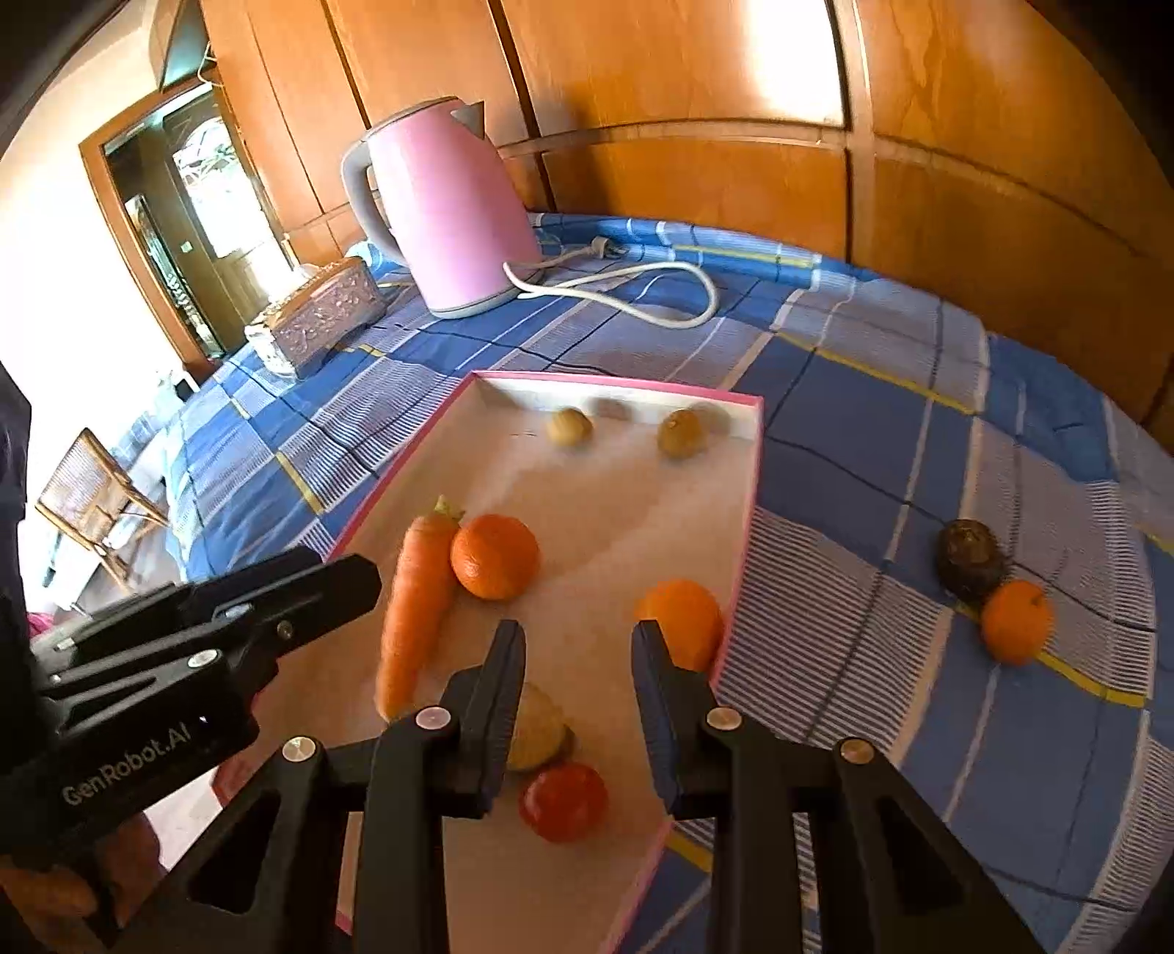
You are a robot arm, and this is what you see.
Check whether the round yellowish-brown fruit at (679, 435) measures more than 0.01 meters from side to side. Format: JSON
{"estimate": true}
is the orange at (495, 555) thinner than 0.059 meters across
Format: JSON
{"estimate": true}
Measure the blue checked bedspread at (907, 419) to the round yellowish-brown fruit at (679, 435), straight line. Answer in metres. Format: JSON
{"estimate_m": 0.163}
